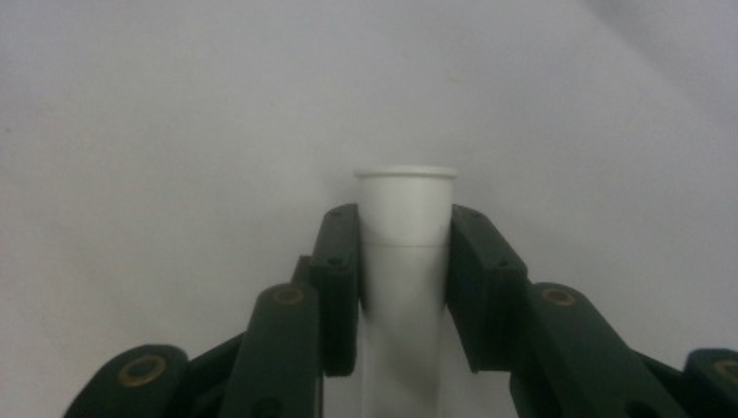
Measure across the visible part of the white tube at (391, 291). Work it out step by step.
Real span ≈ 1.6 cm
Edges: (364, 291), (442, 291)
Span in the image = 442 - 364 = 78 px
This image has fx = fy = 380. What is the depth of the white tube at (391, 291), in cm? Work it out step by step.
Depth = focal length · real span / span in the image = 380 · 1.6 / 78 = 7.8 cm
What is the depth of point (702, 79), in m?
0.120
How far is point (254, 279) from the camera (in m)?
0.121
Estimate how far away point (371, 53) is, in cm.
12.6
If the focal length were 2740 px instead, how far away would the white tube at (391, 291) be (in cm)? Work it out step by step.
Depth = focal length · real span / span in the image = 2740 · 1.6 / 78 = 56.2 cm
